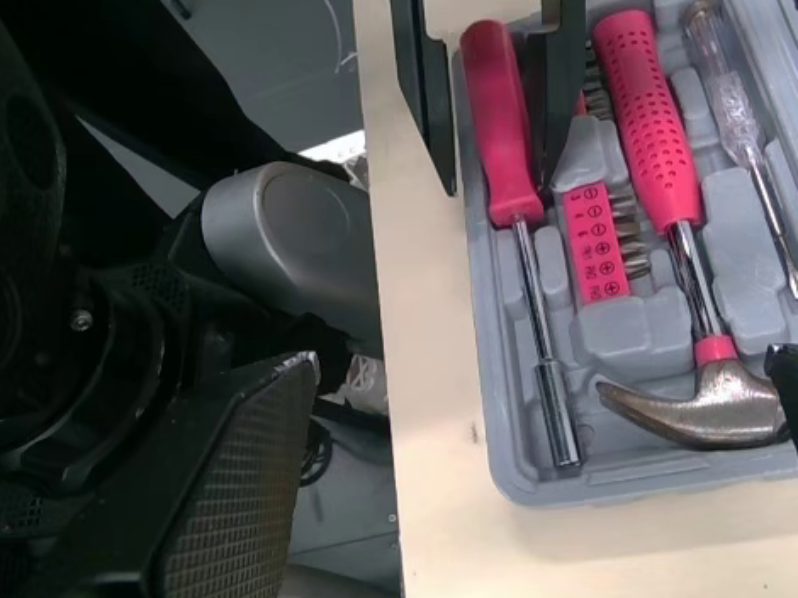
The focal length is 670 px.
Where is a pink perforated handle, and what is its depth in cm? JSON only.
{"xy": [493, 75], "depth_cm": 24.5}
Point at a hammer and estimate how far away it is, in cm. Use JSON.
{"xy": [734, 410], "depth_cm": 19.3}
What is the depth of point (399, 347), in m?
0.250
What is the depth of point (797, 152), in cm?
21.7
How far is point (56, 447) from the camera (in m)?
0.247
